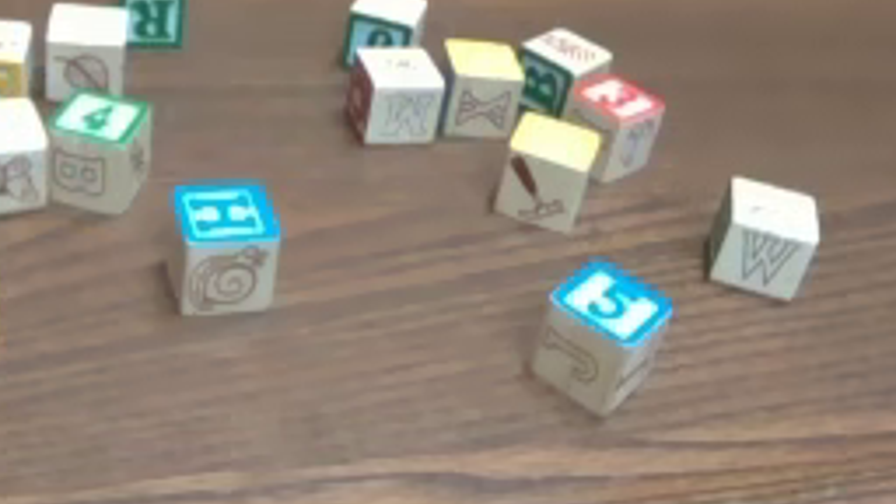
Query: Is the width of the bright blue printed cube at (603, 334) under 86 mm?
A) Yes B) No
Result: A)
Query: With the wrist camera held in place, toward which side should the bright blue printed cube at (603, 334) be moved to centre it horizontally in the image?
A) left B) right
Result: A)
